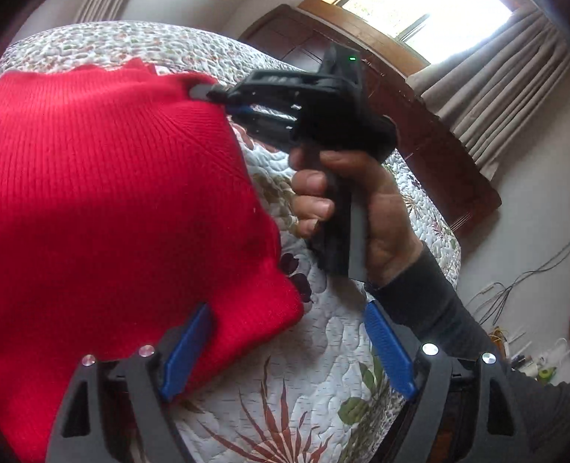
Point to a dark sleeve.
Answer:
(456, 315)

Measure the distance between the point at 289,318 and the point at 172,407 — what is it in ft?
0.292

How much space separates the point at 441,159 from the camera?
2.725ft

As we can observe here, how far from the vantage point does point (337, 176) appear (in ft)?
0.540

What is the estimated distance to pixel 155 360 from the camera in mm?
62

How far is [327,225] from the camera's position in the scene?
0.175 meters

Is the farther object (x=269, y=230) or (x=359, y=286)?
(x=359, y=286)

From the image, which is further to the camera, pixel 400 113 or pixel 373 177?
pixel 400 113

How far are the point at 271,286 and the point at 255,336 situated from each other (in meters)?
0.033

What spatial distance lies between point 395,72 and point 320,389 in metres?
1.274

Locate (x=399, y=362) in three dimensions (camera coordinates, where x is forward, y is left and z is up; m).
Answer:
(0.072, -0.046, -0.052)

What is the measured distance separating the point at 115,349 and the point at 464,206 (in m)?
1.195

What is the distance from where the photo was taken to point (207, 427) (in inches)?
3.51

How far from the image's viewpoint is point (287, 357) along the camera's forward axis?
0.147 m

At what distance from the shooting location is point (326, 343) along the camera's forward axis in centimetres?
17.6

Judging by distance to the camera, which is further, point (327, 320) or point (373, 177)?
point (327, 320)

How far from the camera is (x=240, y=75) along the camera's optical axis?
0.306 metres

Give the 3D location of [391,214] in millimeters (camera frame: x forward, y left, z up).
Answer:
(164, -83, 14)

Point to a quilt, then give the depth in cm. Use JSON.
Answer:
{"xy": [307, 398], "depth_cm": 13.8}
